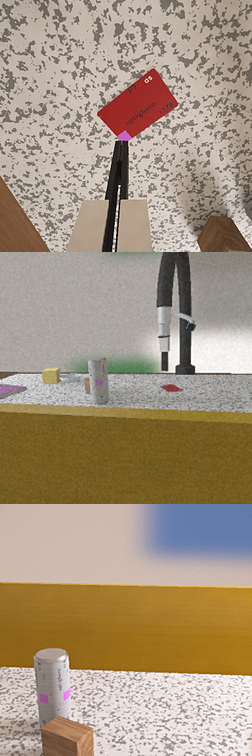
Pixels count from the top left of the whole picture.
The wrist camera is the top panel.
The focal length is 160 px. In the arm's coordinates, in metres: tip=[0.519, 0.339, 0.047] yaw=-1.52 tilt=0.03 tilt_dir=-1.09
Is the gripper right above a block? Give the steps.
Block: at (222, 236)
Where the gripper would land: (123, 128)
Error right in the image ≈ 0.139 m
Error up in the image ≈ -0.160 m
Image right, in the arm's axes = (cos(yaw), sin(yaw)) = (cos(-1.52), sin(-1.52)) = (0.051, -0.999)
Image up, in the arm's axes = (-sin(yaw), cos(yaw)) = (0.999, 0.051)
Move = error right × image right + error up × image up = 0.139 × (0.051, -0.999) + (-0.160) × (0.999, 0.051) = (-0.153, -0.147) m
Goal = tip + move = (0.519, 0.339) + (-0.153, -0.147) = (0.366, 0.192) m
Length of the move = √((-0.153)² + (-0.147)²) = 0.212 m
Lined up (within 0.02 m)? 0.212 ≥ 0.02, so no
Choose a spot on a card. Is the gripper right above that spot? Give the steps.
Card: at (138, 106)
Where the gripper would land: (123, 128)
Error right in the image ≈ 0.019 m
Error up in the image ≈ 0.028 m
Image right, in the arm's axes = (cos(yaw), sin(yaw)) = (cos(-1.52), sin(-1.52)) = (0.051, -0.999)
Image up, in the arm's axes = (-sin(yaw), cos(yaw)) = (0.999, 0.051)
Move = error right × image right + error up × image up = 0.019 × (0.051, -0.999) + 0.028 × (0.999, 0.051) = (0.029, -0.018) m
Goal = tip + move = (0.519, 0.339) + (0.029, -0.018) = (0.548, 0.321) m
Length of the move = √(0.029² + (-0.018)²) = 0.034 m
Lined up (within 0.02 m)? 0.034 ≥ 0.02, so no
